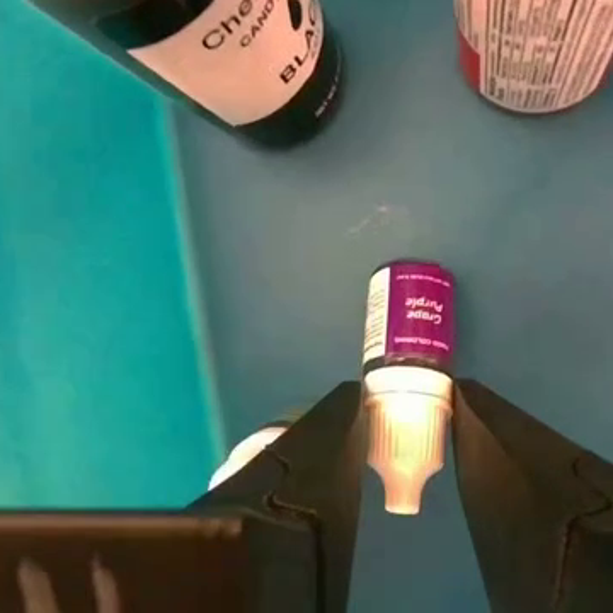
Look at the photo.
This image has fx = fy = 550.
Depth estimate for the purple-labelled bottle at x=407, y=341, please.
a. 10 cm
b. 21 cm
a

